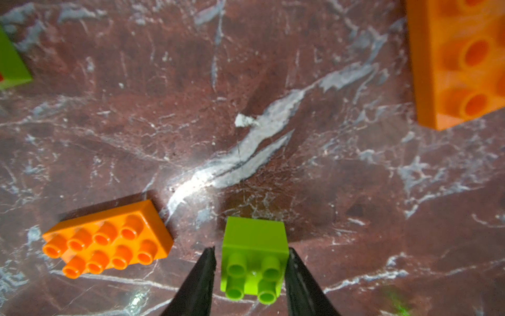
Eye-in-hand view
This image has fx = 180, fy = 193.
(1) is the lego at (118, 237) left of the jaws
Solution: Yep
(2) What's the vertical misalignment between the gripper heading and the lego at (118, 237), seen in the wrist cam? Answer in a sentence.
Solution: The up/down move of the end effector in its own frame that lines it up with the lego at (118, 237) is 0.8 centimeters up.
